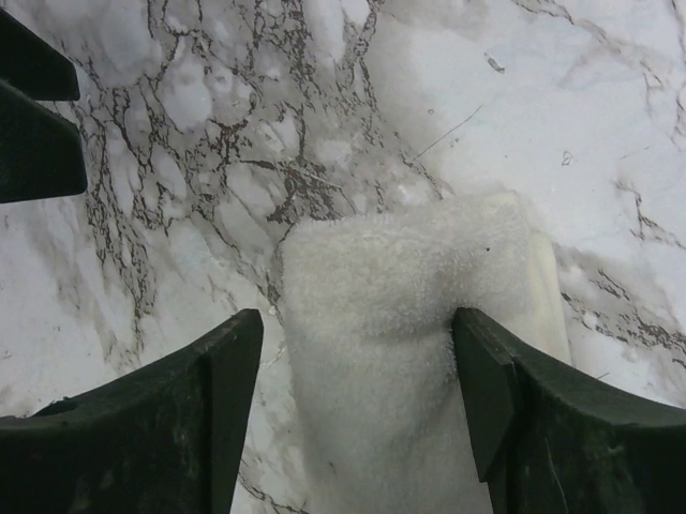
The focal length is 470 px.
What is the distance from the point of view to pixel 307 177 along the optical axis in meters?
0.192

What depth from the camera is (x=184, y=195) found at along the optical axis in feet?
0.666

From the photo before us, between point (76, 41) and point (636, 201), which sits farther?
point (76, 41)

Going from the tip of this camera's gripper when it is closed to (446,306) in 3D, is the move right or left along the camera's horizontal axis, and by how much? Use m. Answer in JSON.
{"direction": "right", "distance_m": 0.027}

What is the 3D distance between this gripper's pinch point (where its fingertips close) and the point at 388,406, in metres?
0.030

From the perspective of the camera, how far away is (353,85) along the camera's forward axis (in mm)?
189

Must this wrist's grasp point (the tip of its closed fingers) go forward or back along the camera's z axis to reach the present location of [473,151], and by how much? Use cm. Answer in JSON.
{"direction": "forward", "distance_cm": 2.9}

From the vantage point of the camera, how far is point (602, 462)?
5.3 cm

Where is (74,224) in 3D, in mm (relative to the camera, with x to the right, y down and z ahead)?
(-118, -14, 214)

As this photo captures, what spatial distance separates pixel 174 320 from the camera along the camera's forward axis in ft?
0.663

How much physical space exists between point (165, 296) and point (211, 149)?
65 millimetres

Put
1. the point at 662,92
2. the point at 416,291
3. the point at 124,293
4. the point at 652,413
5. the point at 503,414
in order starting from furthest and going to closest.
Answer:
the point at 124,293, the point at 662,92, the point at 416,291, the point at 503,414, the point at 652,413

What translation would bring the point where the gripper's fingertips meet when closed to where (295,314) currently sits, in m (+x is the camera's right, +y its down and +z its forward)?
(-0.021, -0.001, 0.005)

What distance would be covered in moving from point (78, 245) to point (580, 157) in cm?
21.3

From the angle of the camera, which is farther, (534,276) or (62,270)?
(62,270)

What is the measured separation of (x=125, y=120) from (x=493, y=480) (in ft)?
0.659

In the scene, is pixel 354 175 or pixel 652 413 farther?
pixel 354 175

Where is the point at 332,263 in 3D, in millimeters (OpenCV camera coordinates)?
(-3, 2, 148)

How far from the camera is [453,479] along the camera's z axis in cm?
15.1

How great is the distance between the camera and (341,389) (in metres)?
0.153

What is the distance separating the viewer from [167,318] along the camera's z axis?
203mm

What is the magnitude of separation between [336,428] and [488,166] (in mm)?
112

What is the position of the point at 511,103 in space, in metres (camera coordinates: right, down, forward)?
(0.066, -0.060, 0.176)

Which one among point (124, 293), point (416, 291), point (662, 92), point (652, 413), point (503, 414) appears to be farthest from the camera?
point (124, 293)

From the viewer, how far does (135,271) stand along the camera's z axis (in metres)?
0.207

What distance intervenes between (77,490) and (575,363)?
0.531ft
